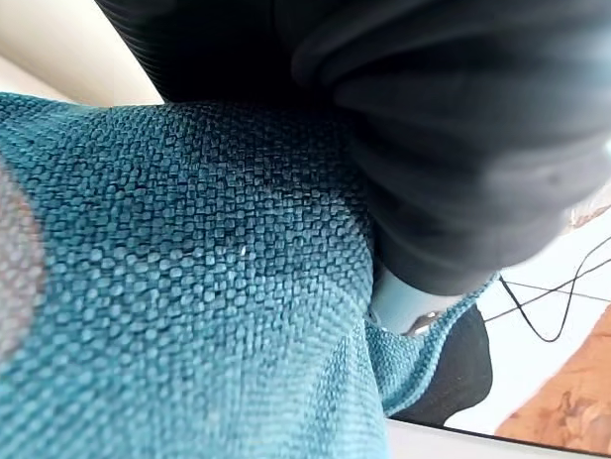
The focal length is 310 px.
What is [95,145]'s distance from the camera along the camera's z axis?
0.247 ft

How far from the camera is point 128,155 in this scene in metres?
0.073

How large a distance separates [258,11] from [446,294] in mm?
79

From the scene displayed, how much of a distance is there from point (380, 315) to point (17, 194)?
3.72 inches

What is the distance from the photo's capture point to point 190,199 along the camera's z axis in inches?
2.68

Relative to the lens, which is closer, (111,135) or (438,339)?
(111,135)

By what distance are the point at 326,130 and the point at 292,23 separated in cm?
2.3

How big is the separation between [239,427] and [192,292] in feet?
0.093

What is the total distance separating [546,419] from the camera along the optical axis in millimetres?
501

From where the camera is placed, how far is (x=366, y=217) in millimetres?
74

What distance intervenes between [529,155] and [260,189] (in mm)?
50

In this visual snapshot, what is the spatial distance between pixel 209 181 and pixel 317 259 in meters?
0.029

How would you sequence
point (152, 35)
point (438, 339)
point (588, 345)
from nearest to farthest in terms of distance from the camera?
point (152, 35)
point (438, 339)
point (588, 345)

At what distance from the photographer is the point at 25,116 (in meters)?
0.086

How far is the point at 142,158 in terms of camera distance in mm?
73

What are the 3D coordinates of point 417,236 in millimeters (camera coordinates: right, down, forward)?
(24, 2, 67)

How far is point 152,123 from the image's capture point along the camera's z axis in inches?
3.11

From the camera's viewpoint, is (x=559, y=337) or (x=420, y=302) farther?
(x=559, y=337)

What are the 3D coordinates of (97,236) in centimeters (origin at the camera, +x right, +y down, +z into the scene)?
(-4.1, 0.2, 6.3)

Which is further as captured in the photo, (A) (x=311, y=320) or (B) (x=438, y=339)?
(B) (x=438, y=339)

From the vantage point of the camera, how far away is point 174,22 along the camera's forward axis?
77 millimetres

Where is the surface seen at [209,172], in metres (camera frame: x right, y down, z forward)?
(-0.021, -0.013, 0.071)

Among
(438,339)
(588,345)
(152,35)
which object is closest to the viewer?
(152,35)
